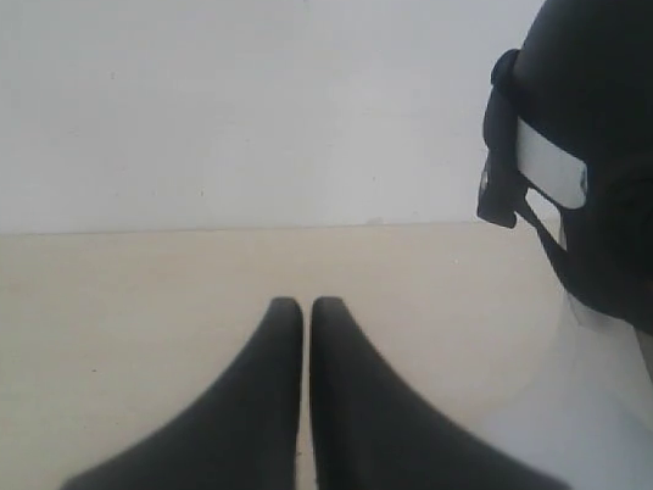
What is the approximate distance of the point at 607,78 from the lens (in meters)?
0.216

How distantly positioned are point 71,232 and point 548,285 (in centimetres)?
54.3

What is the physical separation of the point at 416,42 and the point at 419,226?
0.815 ft

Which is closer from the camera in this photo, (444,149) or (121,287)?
(121,287)

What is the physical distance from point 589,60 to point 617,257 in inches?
2.86

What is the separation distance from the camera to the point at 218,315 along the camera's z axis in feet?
1.861

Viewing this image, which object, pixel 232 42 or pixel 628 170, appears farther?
pixel 232 42

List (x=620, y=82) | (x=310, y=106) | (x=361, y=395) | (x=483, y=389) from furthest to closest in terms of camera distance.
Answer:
(x=310, y=106) → (x=483, y=389) → (x=620, y=82) → (x=361, y=395)

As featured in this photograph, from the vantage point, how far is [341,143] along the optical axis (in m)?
0.694

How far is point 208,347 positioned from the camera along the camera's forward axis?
1.727 ft

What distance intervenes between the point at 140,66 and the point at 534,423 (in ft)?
1.574

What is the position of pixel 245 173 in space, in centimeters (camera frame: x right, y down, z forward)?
(-9.3, -8.1, 67.9)

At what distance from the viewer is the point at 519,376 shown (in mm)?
560

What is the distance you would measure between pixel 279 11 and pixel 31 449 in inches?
17.22

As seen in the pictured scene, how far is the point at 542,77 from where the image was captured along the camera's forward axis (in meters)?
0.243

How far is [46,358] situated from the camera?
0.485 metres

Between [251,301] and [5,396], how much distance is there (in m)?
0.226

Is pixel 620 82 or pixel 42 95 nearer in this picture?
pixel 620 82

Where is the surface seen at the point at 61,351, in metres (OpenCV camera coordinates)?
(-0.217, 0.087, 0.496)

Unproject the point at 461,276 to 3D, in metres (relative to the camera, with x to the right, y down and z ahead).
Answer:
(0.154, 0.035, 0.698)

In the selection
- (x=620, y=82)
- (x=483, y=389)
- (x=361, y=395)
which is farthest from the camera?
(x=483, y=389)

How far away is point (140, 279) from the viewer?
1.962 ft

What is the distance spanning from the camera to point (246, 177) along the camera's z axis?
2.234ft
